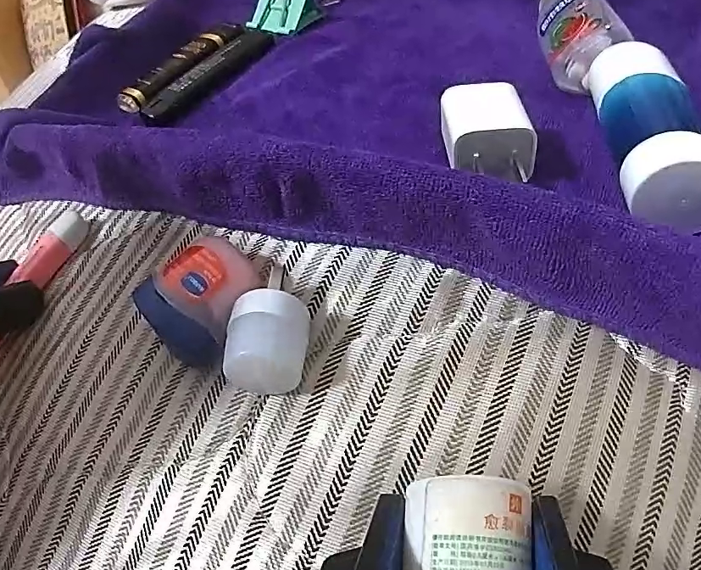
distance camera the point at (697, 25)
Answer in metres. Maybe 0.203 metres.
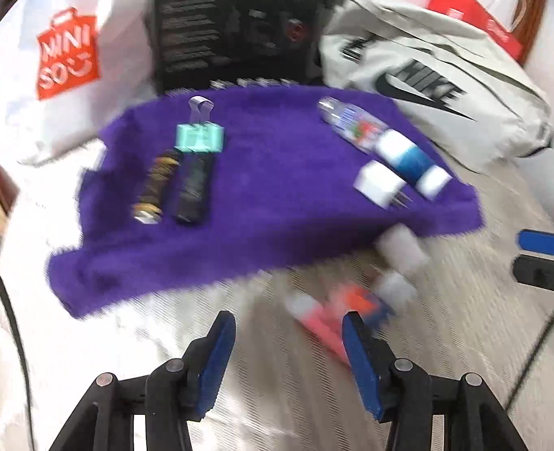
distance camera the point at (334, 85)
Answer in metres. Maybe 0.335 metres.
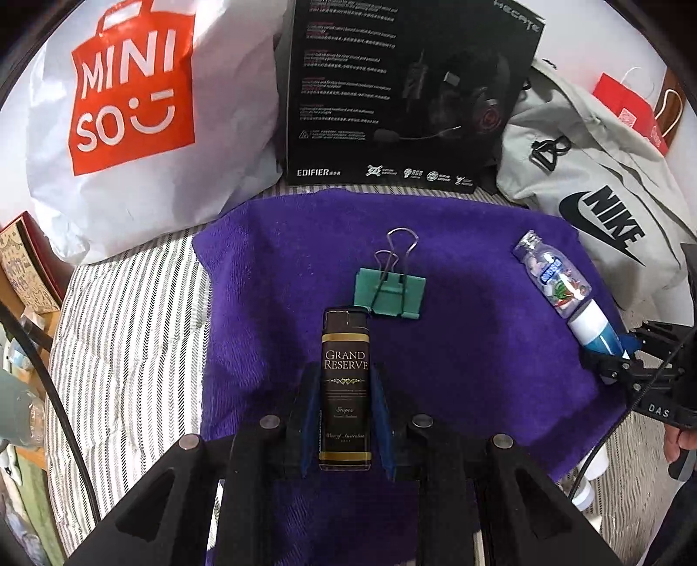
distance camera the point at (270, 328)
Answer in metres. Maybe 0.134 metres.
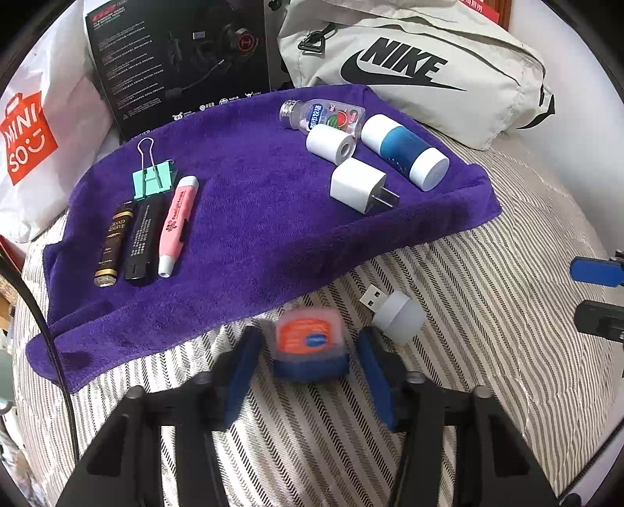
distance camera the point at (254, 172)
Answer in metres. Maybe 0.182 metres.
